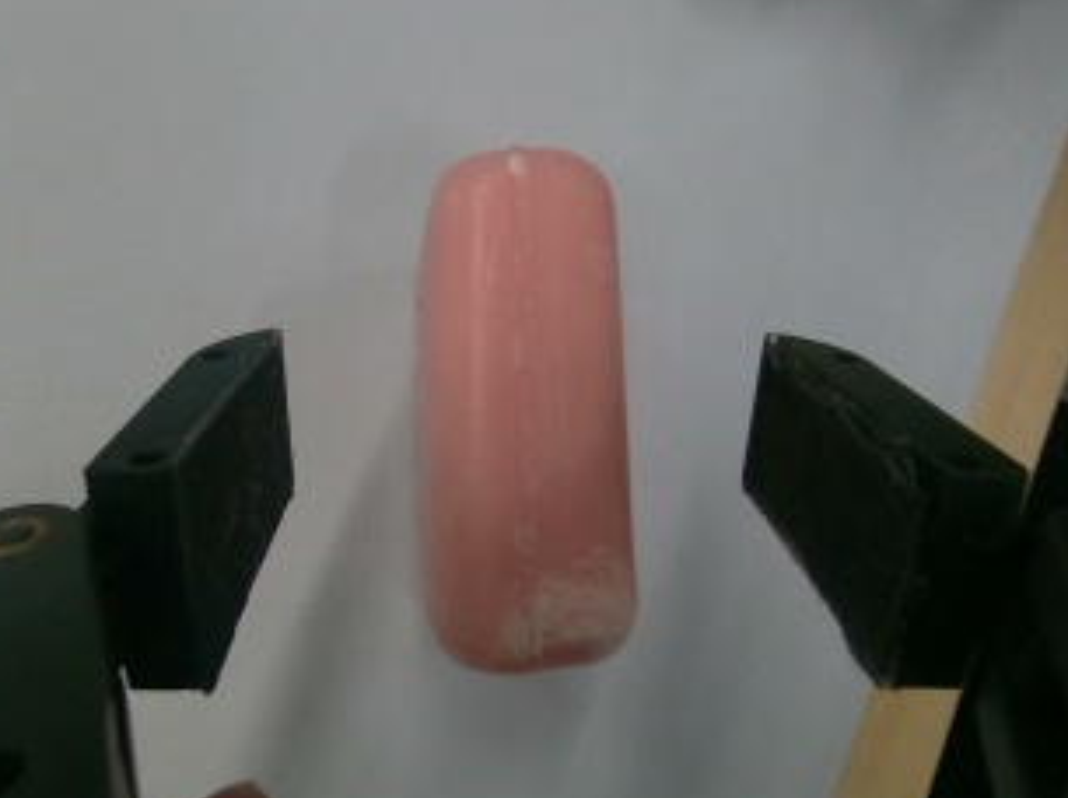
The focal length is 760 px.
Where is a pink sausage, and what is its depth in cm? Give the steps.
Position in the image: (526, 502)
Endpoints: (505, 152), (534, 670)
Span in pixels = √((534 − 505)² + (670 − 152)²) = 519 px
Physical span ≈ 7.4 cm
Distance from the camera = focal length × physical span / span in pixels = 760 × 7.4 / 519 = 10.8 cm
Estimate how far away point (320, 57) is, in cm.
16.8
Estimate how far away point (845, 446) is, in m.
0.09
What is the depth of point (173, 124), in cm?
16.2
